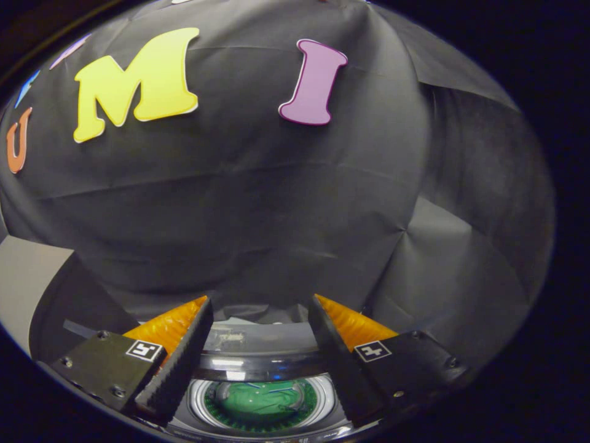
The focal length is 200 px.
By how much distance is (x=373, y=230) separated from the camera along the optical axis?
0.581 m

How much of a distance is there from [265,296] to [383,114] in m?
0.921

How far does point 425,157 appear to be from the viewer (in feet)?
1.392

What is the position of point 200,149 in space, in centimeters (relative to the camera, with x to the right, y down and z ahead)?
(-21.8, -20.0, 40.2)

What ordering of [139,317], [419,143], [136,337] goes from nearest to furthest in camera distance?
1. [136,337]
2. [419,143]
3. [139,317]

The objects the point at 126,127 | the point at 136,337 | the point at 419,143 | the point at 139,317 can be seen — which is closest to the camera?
the point at 136,337

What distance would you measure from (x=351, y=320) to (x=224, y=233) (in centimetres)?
54.9

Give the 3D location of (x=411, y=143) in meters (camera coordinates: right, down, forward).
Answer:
(0.323, -0.235, 0.421)

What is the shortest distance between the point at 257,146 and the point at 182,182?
0.219m

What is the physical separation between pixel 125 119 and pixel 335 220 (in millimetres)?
695

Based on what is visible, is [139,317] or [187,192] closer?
[187,192]

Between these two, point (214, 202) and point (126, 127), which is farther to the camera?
point (214, 202)

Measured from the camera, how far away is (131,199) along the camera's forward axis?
1.337 feet

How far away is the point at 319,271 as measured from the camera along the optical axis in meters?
0.754

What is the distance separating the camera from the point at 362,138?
0.475 meters

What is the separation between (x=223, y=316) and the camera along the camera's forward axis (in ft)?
2.884

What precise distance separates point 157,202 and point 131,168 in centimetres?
14.0

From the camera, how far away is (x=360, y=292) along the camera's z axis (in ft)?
2.207

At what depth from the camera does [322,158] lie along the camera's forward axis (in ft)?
1.728

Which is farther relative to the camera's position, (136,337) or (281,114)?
(281,114)

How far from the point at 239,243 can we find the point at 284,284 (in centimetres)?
31.7

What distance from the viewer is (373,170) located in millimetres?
508

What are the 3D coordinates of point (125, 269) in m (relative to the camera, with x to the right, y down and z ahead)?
(-0.669, 0.223, 0.553)
